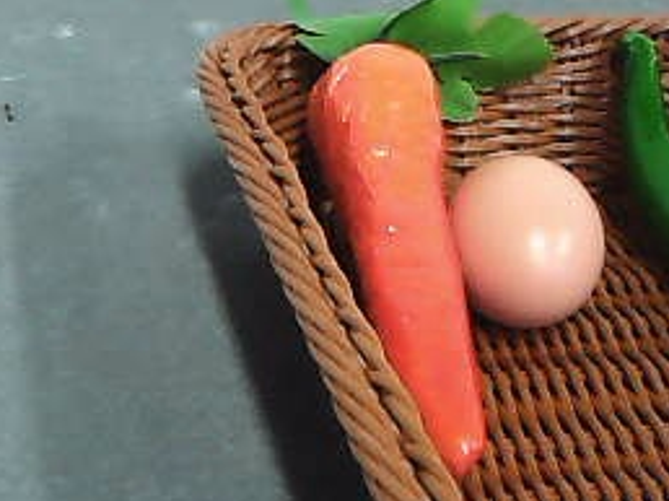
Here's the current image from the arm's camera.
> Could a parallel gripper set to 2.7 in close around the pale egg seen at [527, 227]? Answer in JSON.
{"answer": true}
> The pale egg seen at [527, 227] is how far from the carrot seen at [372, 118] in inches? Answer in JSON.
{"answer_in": 2}
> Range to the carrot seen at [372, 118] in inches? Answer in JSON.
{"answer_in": 13}
